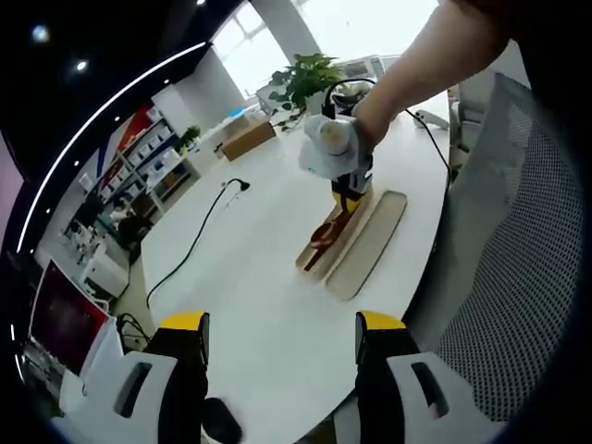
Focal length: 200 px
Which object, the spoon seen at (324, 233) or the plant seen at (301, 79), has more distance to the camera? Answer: The plant.
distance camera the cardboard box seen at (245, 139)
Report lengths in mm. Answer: ~951 millimetres.
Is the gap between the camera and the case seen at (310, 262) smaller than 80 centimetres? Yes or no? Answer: Yes.
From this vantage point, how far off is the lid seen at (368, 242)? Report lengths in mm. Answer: ~325 millimetres.
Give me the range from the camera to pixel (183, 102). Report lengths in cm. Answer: ~387.5 centimetres.
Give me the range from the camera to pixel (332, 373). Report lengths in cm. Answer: ~20.6 centimetres.
